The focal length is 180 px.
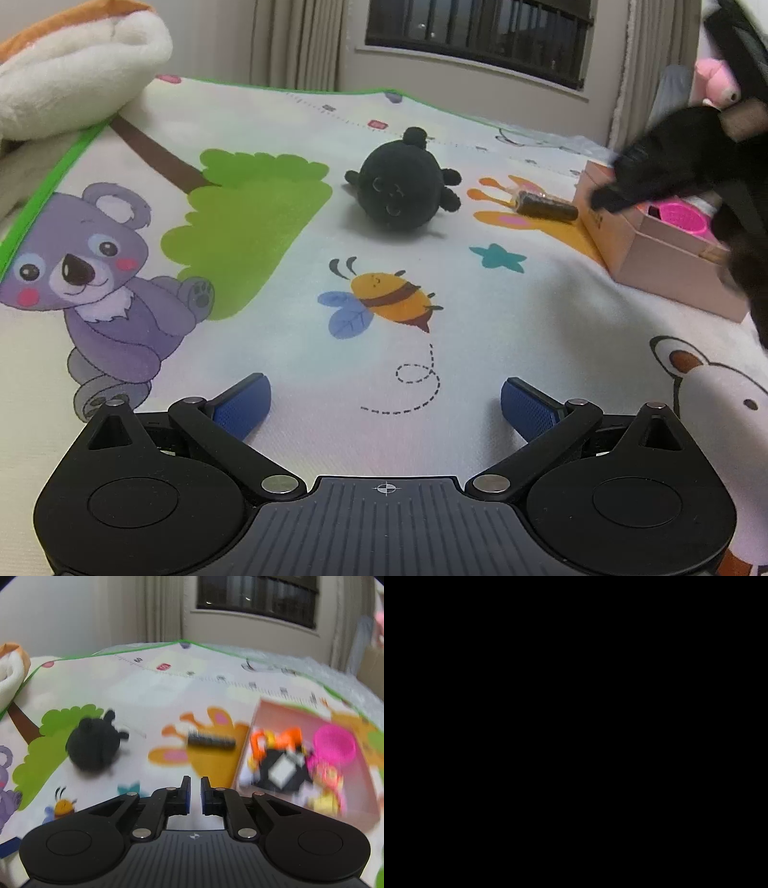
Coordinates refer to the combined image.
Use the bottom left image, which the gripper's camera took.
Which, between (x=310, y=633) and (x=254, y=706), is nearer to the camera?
(x=254, y=706)

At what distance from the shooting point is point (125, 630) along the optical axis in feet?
4.421

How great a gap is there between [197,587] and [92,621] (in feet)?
3.917

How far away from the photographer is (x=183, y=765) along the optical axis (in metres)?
0.256

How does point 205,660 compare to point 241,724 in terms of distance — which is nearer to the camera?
point 241,724

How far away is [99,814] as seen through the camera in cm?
6.7

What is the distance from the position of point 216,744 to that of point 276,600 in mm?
2055

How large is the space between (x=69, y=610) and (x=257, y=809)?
48.75 inches

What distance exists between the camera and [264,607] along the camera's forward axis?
145.5 cm

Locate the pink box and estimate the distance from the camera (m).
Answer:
[300, 717], 0.259 m

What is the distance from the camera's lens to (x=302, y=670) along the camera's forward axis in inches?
28.27

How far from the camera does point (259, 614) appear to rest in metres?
1.503

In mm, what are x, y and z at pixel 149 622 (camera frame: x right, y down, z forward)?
(-478, -1222, 1564)

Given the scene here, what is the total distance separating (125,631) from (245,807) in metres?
1.756

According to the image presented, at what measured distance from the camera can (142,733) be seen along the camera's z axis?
0.310 m

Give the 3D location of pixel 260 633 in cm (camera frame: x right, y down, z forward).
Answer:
(70.2, -112.1, 159.4)

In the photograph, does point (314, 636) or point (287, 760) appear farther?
point (314, 636)

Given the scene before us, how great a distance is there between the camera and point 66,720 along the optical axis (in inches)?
12.47
